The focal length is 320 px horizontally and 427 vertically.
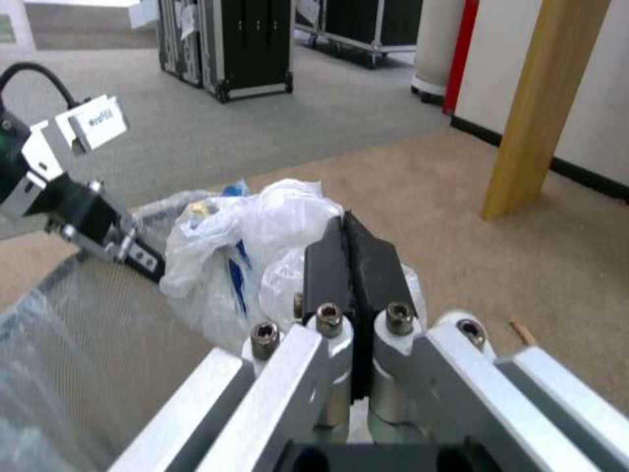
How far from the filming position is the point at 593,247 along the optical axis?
0.96 m

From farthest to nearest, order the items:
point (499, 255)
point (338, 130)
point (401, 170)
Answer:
point (338, 130)
point (401, 170)
point (499, 255)

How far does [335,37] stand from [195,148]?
1.92m

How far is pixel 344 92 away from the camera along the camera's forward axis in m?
2.10

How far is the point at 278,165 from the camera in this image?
125.2 centimetres

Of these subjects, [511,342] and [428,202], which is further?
[428,202]

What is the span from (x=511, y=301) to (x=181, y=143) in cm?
127.0

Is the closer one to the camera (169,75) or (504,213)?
(504,213)

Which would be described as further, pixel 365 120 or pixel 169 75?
pixel 169 75

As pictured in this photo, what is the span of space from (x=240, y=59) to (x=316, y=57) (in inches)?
55.17

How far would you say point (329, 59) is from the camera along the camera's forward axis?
113.50 inches

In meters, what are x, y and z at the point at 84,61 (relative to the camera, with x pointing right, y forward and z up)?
(-1.661, 2.258, 0.937)

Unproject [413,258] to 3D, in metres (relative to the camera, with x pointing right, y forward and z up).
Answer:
(0.272, 0.878, -0.048)

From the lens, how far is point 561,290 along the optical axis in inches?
32.20

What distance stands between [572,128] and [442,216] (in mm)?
759

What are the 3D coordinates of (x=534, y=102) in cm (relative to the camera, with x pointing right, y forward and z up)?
(64.1, 92.0, 29.1)

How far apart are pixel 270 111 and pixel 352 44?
50.68 inches

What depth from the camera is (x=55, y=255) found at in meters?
0.80

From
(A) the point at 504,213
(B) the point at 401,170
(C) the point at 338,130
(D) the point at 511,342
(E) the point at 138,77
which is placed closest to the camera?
(D) the point at 511,342

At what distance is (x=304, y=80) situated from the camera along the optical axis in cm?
226.0

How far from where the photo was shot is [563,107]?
107.1cm

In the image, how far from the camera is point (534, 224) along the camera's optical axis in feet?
3.44

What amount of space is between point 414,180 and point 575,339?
65.7cm
